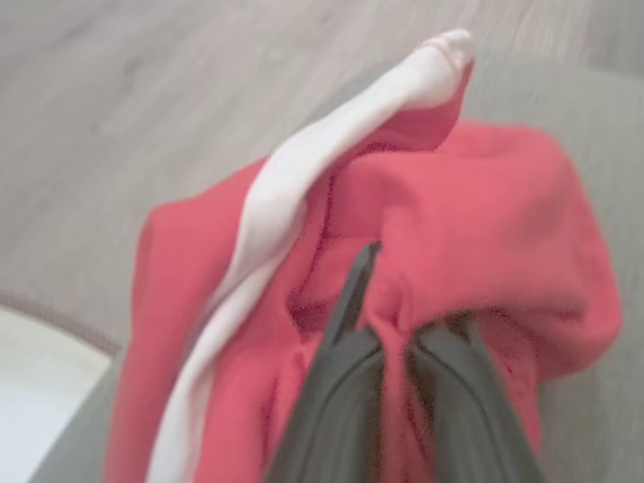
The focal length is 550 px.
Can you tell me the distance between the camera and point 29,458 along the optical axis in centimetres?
47.6

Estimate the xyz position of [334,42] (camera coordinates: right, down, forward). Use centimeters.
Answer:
(2.3, -35.6, 97.0)

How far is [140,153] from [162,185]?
80mm

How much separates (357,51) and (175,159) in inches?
14.85

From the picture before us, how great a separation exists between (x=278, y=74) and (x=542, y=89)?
0.692m

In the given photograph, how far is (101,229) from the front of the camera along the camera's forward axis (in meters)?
0.727

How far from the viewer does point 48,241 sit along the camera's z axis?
28.38 inches

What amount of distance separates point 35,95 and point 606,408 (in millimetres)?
968

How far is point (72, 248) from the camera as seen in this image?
71.1 centimetres

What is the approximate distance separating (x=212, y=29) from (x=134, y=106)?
23.7cm

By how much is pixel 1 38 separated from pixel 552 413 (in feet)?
3.762

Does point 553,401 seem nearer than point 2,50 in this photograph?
Yes

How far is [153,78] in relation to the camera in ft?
3.037

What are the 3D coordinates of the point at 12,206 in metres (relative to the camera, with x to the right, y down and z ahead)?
(-0.398, -0.047, 0.763)

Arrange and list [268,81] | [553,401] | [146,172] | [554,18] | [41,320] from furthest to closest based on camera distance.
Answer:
1. [554,18]
2. [268,81]
3. [146,172]
4. [41,320]
5. [553,401]

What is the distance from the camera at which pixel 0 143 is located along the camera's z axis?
846mm

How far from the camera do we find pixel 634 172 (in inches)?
9.07

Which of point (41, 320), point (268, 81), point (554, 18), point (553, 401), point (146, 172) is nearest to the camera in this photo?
point (553, 401)

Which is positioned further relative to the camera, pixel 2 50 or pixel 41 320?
pixel 2 50

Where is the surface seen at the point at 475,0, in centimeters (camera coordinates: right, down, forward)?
(30.6, -48.4, 104.8)

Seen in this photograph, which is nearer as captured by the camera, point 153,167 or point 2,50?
point 153,167

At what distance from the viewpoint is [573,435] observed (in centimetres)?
16.1

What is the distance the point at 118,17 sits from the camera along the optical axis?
41.60 inches
